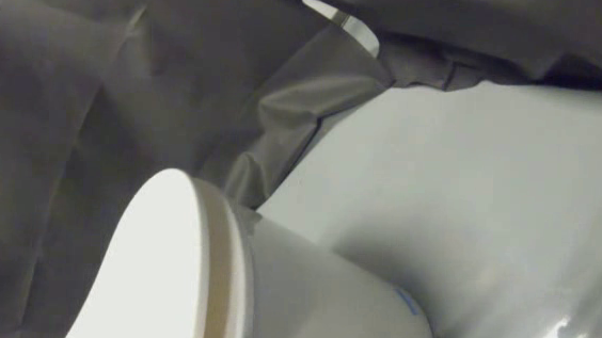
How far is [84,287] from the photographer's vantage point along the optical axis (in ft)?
2.812

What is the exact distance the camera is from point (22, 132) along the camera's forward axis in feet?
2.190

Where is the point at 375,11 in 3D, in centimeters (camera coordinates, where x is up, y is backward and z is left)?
(32.8, -54.6, -14.7)

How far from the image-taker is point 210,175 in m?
1.052

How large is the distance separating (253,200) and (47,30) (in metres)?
0.859

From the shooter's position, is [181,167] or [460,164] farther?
[181,167]

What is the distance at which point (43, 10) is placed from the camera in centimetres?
60.4

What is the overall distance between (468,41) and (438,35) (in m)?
0.058

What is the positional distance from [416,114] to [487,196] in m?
0.280

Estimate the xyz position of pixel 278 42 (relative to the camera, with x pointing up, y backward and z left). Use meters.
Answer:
(0.376, -0.828, 0.042)

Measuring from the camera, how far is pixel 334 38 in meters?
0.818

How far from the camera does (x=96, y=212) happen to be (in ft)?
2.781

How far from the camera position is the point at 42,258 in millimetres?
754

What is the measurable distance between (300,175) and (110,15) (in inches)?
28.12

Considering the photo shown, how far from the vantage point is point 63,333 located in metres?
0.824

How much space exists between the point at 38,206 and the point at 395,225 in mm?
882

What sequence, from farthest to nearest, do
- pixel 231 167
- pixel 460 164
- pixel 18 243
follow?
pixel 231 167, pixel 18 243, pixel 460 164

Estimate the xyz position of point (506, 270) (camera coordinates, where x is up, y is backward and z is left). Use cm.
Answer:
(-13.0, -37.0, -27.6)

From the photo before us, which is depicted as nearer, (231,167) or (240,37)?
(240,37)

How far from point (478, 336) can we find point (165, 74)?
0.933 meters

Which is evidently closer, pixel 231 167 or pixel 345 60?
pixel 345 60

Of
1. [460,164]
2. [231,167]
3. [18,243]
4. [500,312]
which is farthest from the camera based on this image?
[231,167]

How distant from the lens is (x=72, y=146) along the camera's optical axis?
0.768 m
